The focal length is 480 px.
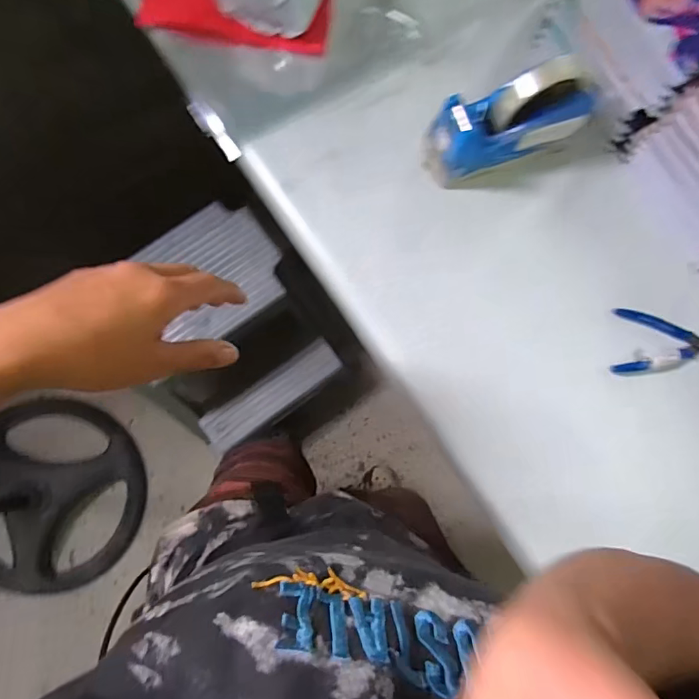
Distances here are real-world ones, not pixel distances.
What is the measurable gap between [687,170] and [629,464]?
31.0 cm

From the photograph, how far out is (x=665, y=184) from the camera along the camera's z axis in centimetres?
49.7

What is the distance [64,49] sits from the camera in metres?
0.858

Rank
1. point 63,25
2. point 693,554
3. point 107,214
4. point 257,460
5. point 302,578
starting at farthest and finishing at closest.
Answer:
1. point 107,214
2. point 63,25
3. point 257,460
4. point 693,554
5. point 302,578

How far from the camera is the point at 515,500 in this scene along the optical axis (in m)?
0.490

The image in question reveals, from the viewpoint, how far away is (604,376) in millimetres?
504

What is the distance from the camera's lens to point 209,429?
1108 mm

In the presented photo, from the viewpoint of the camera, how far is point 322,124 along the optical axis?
1.769 feet

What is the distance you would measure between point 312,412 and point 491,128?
2.994ft

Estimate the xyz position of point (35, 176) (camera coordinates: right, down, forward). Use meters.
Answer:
(-0.595, -0.327, 0.934)

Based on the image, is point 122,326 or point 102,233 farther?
point 102,233

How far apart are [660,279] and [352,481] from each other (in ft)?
3.091

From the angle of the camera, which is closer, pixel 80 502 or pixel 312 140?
pixel 312 140

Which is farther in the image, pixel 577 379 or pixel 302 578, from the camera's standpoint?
pixel 577 379

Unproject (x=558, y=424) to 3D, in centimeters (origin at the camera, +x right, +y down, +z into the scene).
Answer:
(22.4, 8.0, 49.8)

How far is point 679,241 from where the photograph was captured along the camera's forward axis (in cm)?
50.8

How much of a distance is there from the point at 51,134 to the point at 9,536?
943 millimetres

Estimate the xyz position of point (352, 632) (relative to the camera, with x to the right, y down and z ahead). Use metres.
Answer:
(0.002, 0.134, 0.222)

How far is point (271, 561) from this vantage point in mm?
258

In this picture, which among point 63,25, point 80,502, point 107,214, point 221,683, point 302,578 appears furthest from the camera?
point 80,502

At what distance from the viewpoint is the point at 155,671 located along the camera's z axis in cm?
20.6

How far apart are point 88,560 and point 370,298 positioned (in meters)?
1.158

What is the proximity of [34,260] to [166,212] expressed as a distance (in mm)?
279
